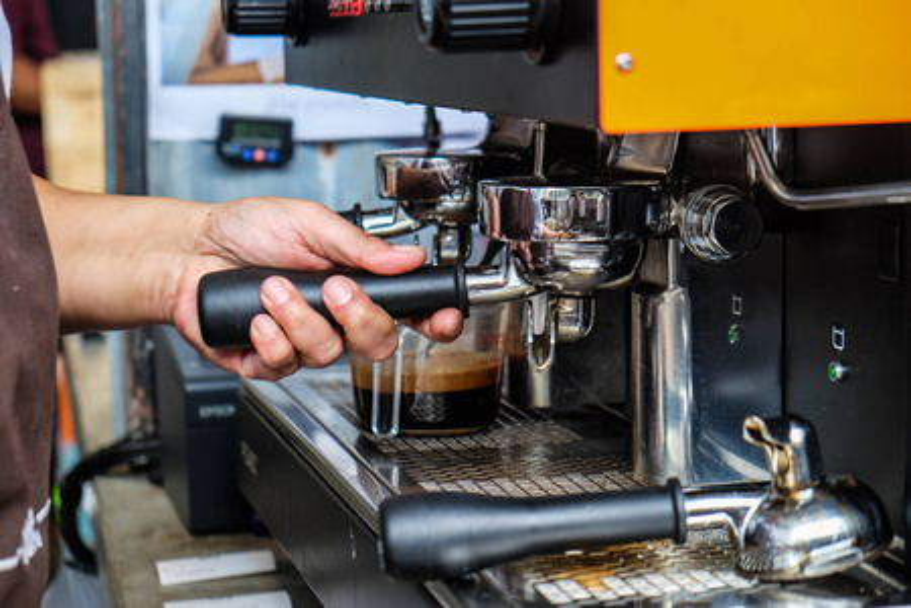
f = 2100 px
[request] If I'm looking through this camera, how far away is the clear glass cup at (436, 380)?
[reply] 97.5 cm
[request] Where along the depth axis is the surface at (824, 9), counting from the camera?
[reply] 72.1 cm
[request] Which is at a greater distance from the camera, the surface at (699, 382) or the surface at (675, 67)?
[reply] the surface at (699, 382)
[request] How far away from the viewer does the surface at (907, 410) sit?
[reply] 77.7 cm
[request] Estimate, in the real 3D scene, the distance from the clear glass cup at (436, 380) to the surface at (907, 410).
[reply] 26.5 cm
